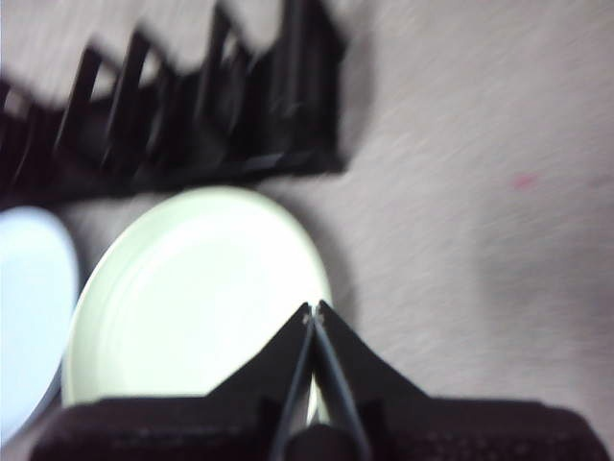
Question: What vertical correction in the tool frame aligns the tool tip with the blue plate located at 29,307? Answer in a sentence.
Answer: The gripper's vertical error to the blue plate located at 29,307, expressed in its own frame, is 127 mm down.

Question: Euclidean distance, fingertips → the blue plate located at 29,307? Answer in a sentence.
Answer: Measured from the fingertips, the blue plate located at 29,307 is 349 mm away.

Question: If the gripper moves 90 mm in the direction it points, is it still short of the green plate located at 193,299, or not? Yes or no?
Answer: Yes

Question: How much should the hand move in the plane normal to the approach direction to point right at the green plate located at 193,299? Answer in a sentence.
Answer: Aligning the claw with the green plate located at 193,299 in the gripper's frame takes 88 mm to the left and 88 mm down.

